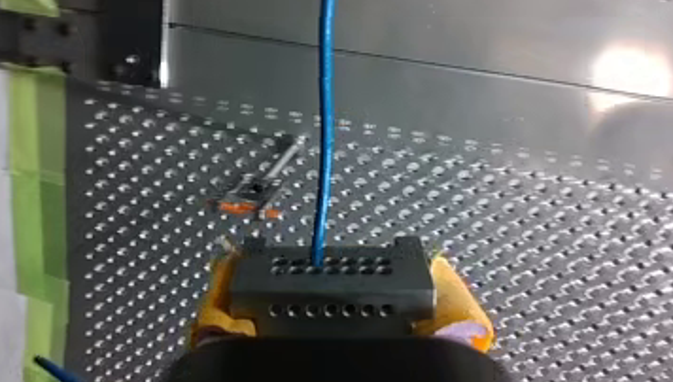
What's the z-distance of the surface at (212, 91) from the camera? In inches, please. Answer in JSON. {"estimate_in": 18.0}
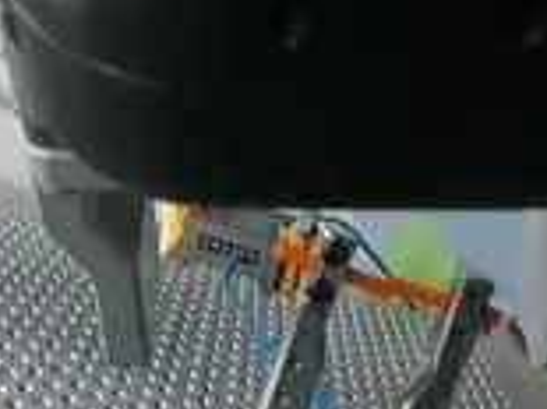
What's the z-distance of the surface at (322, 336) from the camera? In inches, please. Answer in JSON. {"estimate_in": 7.1}
